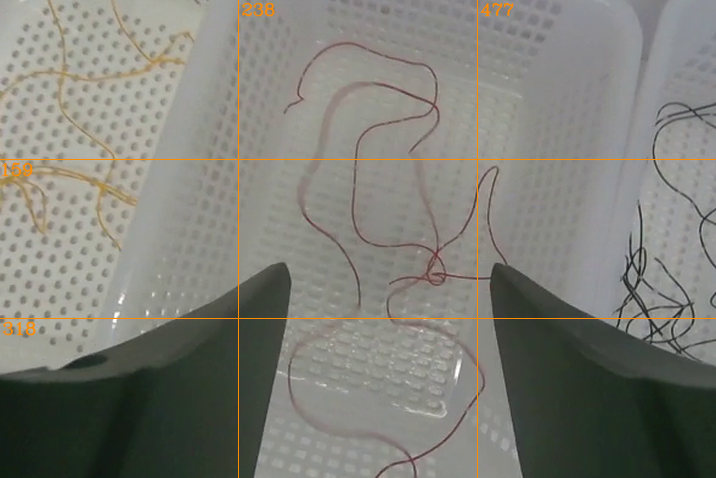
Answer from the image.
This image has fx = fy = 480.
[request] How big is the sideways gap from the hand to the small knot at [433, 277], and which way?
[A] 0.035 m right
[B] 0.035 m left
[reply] [A] 0.035 m right
